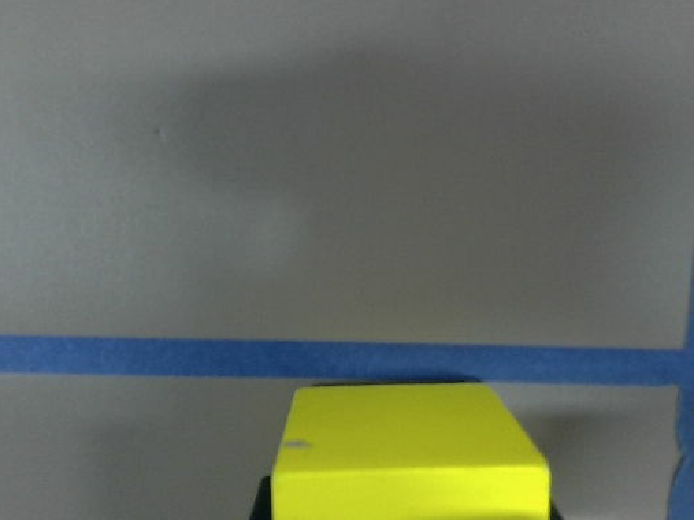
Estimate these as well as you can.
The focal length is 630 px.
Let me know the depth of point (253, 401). It's about 16.8 cm away.
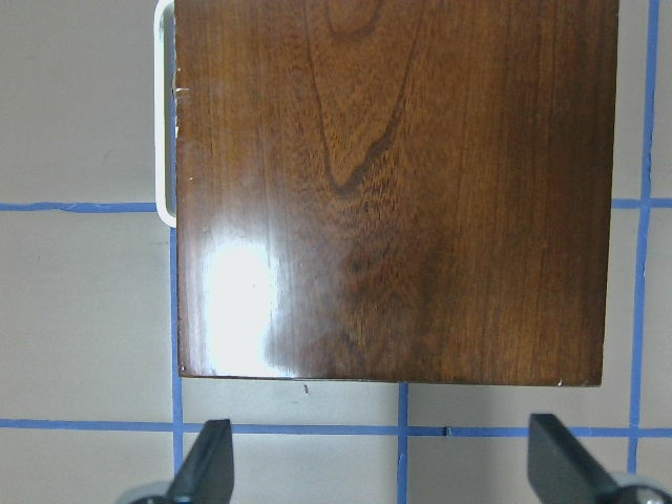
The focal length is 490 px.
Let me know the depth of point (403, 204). It's about 29.4 cm away.
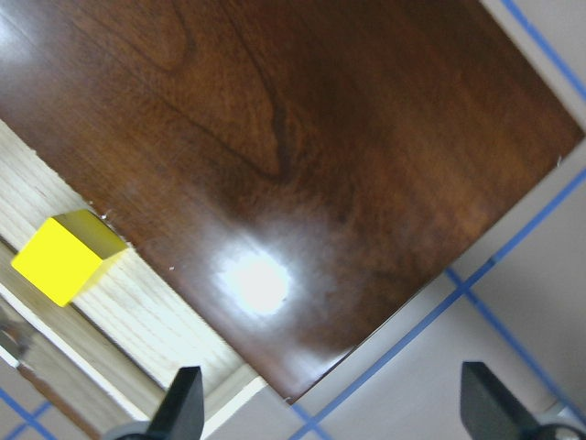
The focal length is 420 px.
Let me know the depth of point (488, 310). It's about 50.8 cm away.
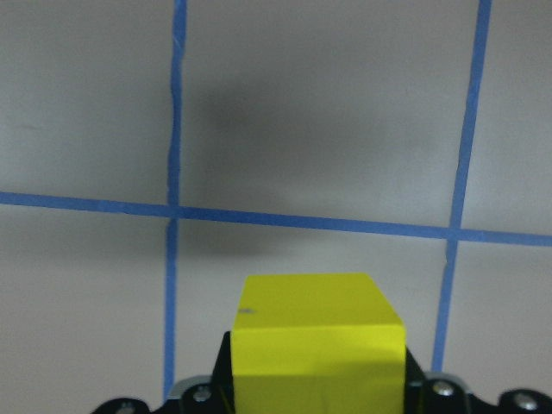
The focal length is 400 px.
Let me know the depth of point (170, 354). It's about 34.0 cm away.
